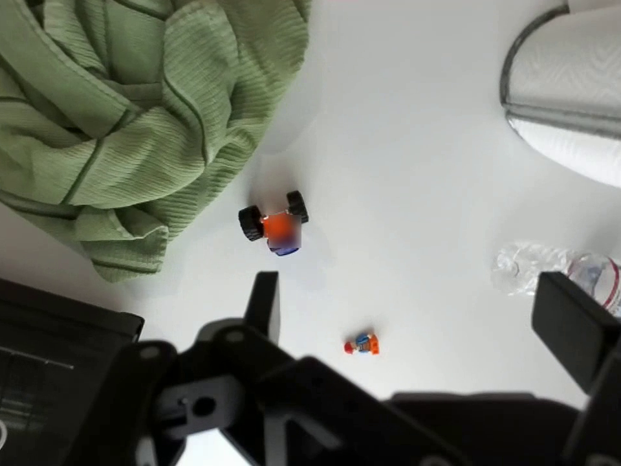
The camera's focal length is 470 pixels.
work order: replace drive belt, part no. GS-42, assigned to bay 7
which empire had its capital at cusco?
the inca empire
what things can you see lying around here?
a cloth, a toy vehicle, a small figure, a plastic bottle, a black case-like object and a white quilted item
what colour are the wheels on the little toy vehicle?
black
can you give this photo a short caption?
a gripper over scattered toys and household items
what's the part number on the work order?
GS-42
From where the camera stands, is point <422, 242> or point <284, 77> closer?
point <284, 77>
